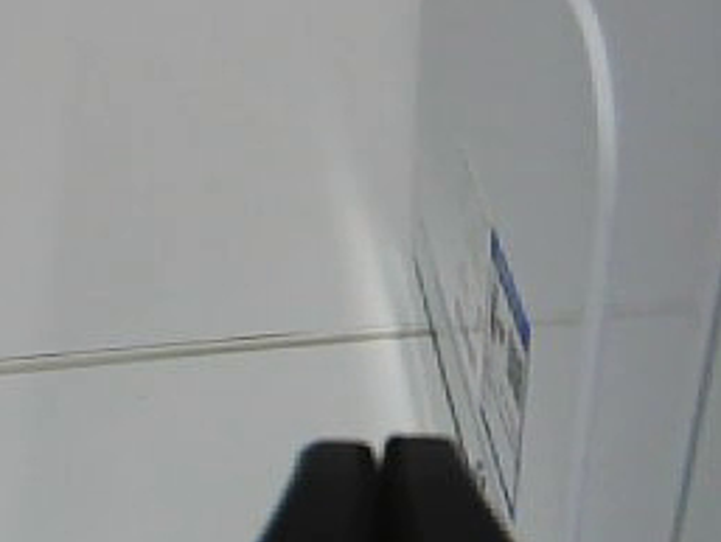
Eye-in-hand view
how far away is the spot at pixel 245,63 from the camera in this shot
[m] 0.645
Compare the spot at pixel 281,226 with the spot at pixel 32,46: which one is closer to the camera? spot at pixel 281,226
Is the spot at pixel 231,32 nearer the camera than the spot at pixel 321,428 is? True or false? false
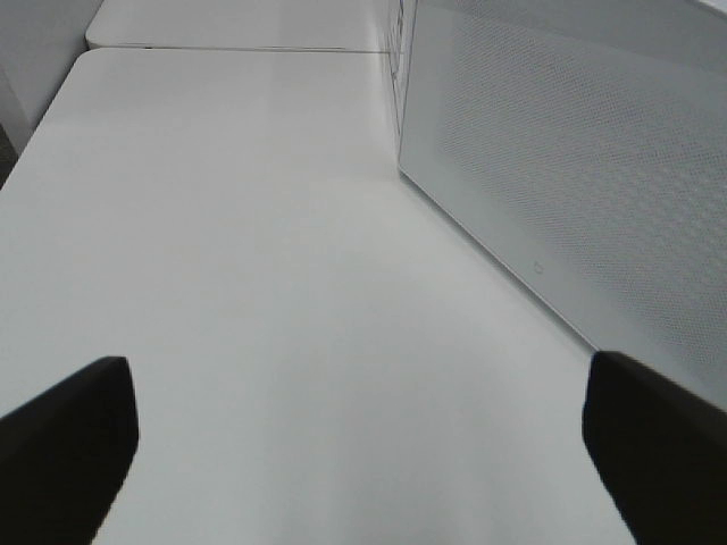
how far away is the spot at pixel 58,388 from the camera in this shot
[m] 0.100
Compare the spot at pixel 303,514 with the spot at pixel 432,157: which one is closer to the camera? spot at pixel 303,514
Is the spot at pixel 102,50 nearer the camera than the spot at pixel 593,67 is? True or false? false
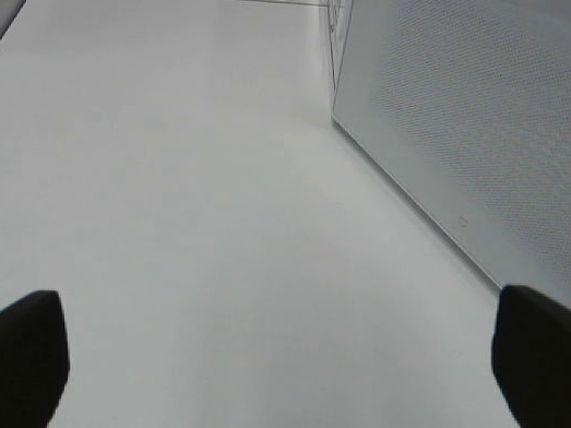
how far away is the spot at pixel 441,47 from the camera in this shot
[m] 0.373
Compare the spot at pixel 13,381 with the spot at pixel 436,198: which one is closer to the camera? spot at pixel 13,381
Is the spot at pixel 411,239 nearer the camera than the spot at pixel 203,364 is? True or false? false
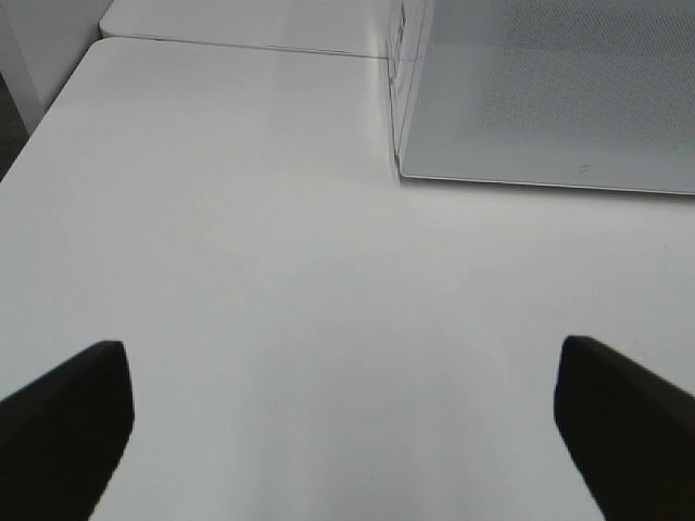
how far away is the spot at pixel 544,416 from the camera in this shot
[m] 0.362
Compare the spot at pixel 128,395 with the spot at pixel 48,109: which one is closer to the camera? spot at pixel 128,395
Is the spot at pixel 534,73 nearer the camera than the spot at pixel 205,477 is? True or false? false
